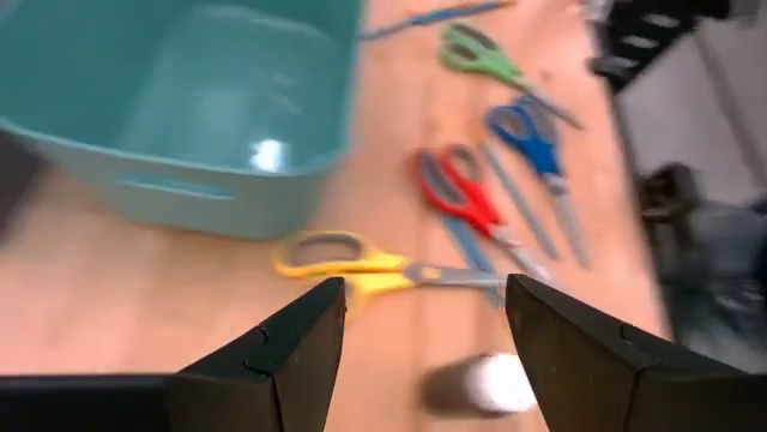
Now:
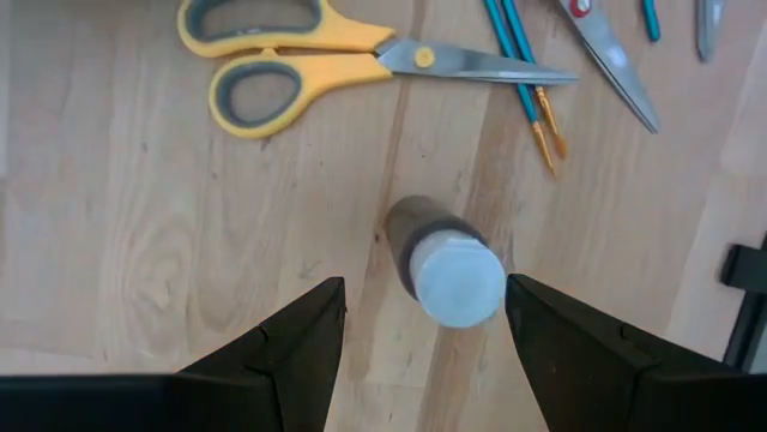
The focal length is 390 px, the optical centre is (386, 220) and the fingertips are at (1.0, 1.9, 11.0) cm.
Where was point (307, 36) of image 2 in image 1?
[357, 262]
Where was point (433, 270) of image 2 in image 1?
[485, 382]
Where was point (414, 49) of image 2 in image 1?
[424, 268]
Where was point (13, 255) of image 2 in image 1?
out of view
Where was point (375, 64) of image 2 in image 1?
[402, 278]
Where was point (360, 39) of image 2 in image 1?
[391, 263]
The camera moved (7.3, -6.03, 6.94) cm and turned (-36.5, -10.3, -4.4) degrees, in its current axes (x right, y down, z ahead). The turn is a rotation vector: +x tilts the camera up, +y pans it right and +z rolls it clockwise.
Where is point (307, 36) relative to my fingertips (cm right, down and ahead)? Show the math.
Match in image 1: (357, 262)
Lens distortion: small
Corrected for the turn = (357, 262) rotated by (36.5, 10.3, 4.4) degrees = (438, -9)
Disparity in x = 438 − 307 = 131 px
Pixels from centre = 438 − 386 = 52 px
Depth = (focal length × move right − pixels from centre × move ahead) ÷ disparity = (390 × 7.3 − 52 × 6.94) ÷ 131 = (2847 − 360.88) ÷ 131 = 2486.12 ÷ 131 = 19.0 cm
Right of the camera = (x − centre x) × depth ÷ focal length = (307 − 386) × 19.0 ÷ 390 = -3.8 cm
Down from the camera = (y − centre y) × depth ÷ focal length = (36 − 220) × 19.0 ÷ 390 = -9.0 cm
Offset = (right, down, depth) − fingertips = (-3.8, -9.0, 19.0) − (1.0, 1.9, 11.0) = (-4.8, -10.9, 8.0) cm
Between the fingers? no
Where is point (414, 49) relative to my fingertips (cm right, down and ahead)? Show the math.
Match in image 1: (424, 268)
Lens distortion: small
Corrected for the turn = (424, 268) rotated by (36.5, 10.3, 4.4) degrees = (517, 2)
Disparity in x = 517 − 414 = 103 px
Pixels from centre = 517 − 386 = 131 px
Depth = (focal length × move right − pixels from centre × move ahead) ÷ disparity = (390 × 7.3 − 131 × 6.94) ÷ 103 = (2847 − 909.14) ÷ 103 = 1937.86 ÷ 103 = 18.8 cm
Right of the camera = (x − centre x) × depth ÷ focal length = (414 − 386) × 18.8 ÷ 390 = 1.3 cm
Down from the camera = (y − centre y) × depth ÷ focal length = (49 − 220) × 18.8 ÷ 390 = -8.2 cm
Offset = (right, down, depth) − fingertips = (1.3, -8.2, 18.8) − (1.0, 1.9, 11.0) = (0.3, -10.1, 7.8) cm
Between the fingers? no
